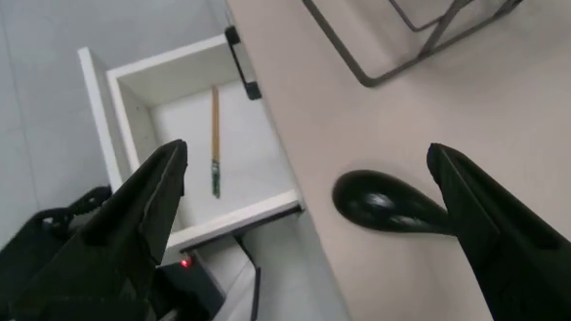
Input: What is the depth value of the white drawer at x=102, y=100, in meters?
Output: around 0.518 m
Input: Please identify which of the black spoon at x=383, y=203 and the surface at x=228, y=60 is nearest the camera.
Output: the black spoon at x=383, y=203
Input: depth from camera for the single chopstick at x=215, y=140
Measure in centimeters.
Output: around 67.8 cm
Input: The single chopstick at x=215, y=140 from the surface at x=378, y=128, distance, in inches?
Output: around 18.9 in
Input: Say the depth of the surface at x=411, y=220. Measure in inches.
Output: around 8.4 in
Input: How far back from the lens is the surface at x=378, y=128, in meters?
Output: around 0.253 m
